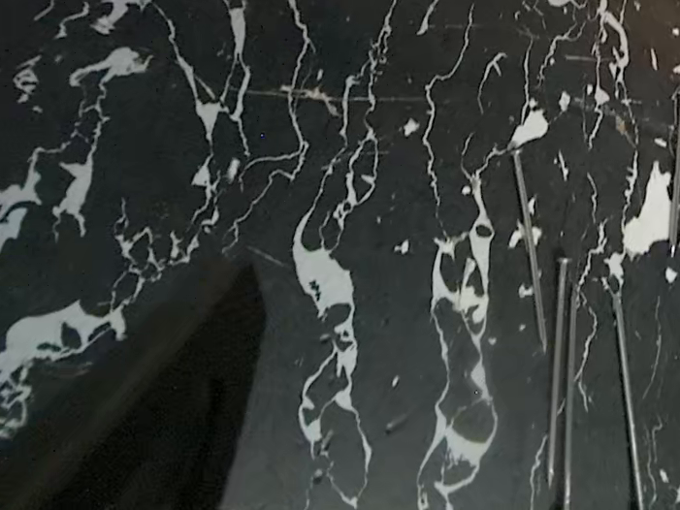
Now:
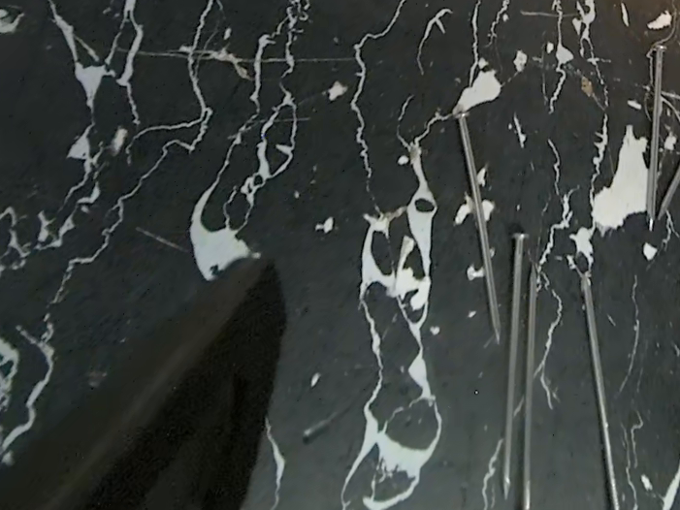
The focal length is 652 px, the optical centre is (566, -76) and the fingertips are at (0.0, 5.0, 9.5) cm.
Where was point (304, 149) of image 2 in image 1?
[384, 180]
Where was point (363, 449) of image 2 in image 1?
[434, 441]
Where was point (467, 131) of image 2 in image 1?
[519, 164]
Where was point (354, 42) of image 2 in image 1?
[425, 83]
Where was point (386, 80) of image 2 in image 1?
[452, 118]
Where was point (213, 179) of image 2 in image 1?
[310, 205]
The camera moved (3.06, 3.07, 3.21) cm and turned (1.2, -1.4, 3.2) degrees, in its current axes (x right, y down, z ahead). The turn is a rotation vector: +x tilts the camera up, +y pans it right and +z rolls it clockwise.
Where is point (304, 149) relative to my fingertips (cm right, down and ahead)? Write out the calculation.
Same point in image 1: (384, 180)
Lens distortion: small
With the camera's turn undone = (384, 180) rotated by (-1.2, 1.4, -3.2) degrees = (415, 204)
Shift in x = 415 - 304 = 111 px
Pixels from centre = 415 - 566 = -151 px
Depth = (focal length · move right - pixels from centre · move ahead) / shift = (652 · 3.06 - (-151) · 3.21) / 111 = (1995.12 - (-484.71)) / 111 = 2479.83 / 111 = 22.3 cm
Right of the camera ≈ -9.0 cm
Down from the camera ≈ 7.2 cm
Offset = (right, down, depth) - fingertips = (-9.0, 7.2, 22.3) - (0.0, 5.0, 9.5) = (-9.0, 2.2, 12.8) cm
Would the fingertips close on that exact spot? no
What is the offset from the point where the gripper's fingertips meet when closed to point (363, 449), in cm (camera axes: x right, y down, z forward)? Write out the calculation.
Same point in image 1: (434, 441)
Lens distortion: small
With the camera's turn undone = (434, 441) rotated by (-1.2, 1.4, -3.2) degrees = (478, 468)
Shift in x = 478 - 363 = 115 px
Pixels from centre = 478 - 566 = -88 px
Depth = (focal length · move right - pixels from centre · move ahead) / shift = (652 · 3.06 - (-88) · 3.21) / 115 = (1995.12 - (-282.48)) / 115 = 2277.6 / 115 = 19.8 cm
Right of the camera ≈ -6.2 cm
Down from the camera ≈ 15.0 cm
Offset = (right, down, depth) - fingertips = (-6.2, 15.0, 19.8) - (0.0, 5.0, 9.5) = (-6.2, 10.0, 10.3) cm
Would the fingertips close on that exact spot? no
